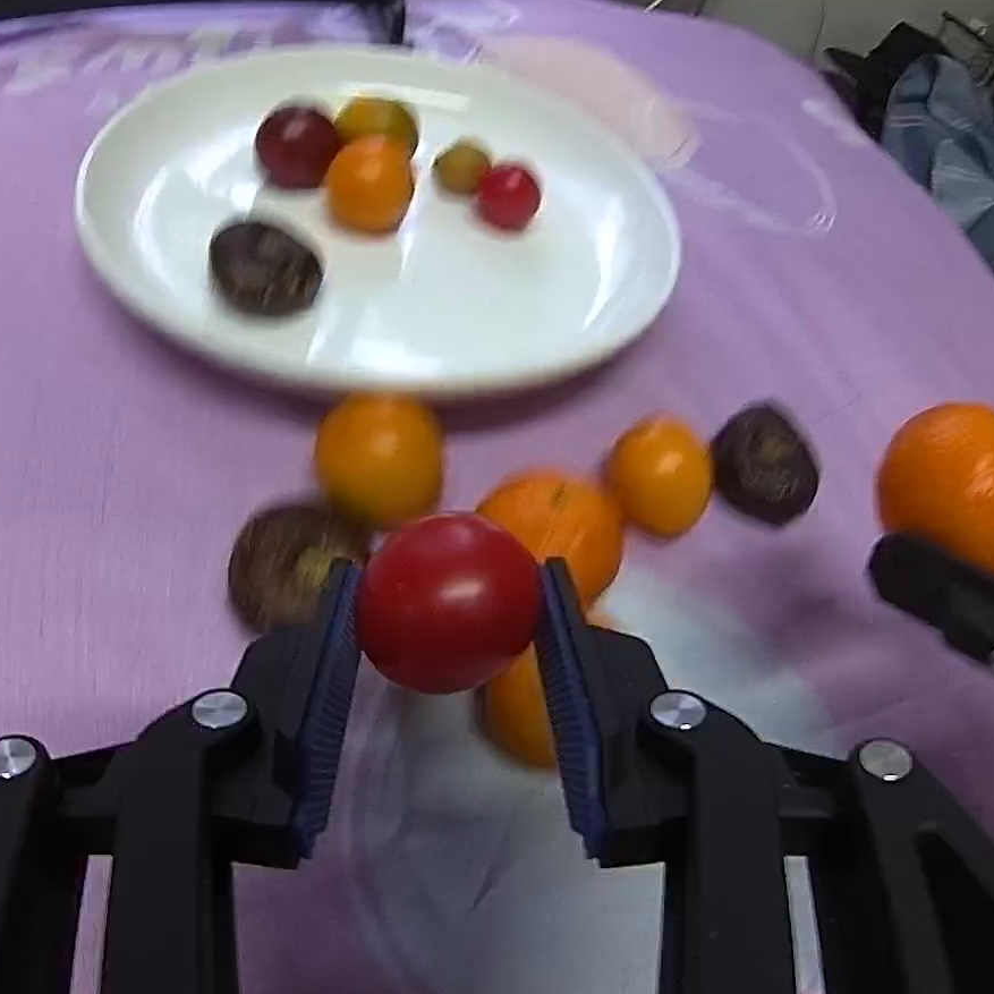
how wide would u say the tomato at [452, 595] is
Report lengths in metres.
About 0.03 metres, judging by the image.
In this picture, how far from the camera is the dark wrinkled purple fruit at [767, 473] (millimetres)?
Estimated at 231 millimetres.
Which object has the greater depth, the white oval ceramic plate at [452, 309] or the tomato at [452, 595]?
The white oval ceramic plate sits farther back.
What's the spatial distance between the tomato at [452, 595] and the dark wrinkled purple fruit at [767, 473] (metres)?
I get 0.17 metres.
